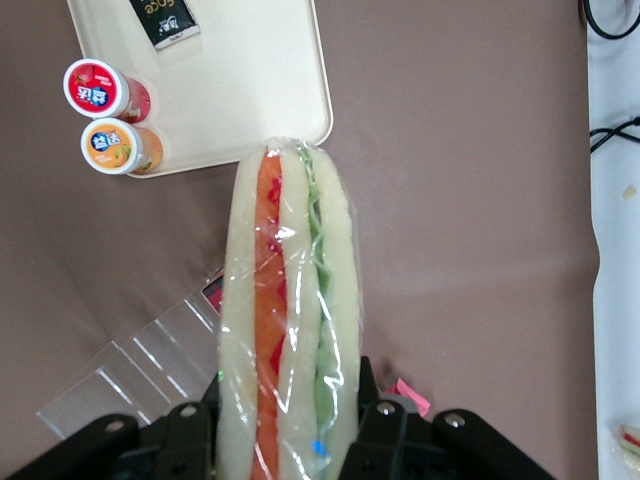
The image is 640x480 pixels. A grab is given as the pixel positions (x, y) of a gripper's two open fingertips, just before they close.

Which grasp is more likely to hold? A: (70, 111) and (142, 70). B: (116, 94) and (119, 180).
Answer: A

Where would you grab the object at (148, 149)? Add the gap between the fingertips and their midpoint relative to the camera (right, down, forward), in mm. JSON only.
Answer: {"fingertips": [[78, 147], [150, 114]], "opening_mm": 85, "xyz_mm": [-222, -116, 404]}

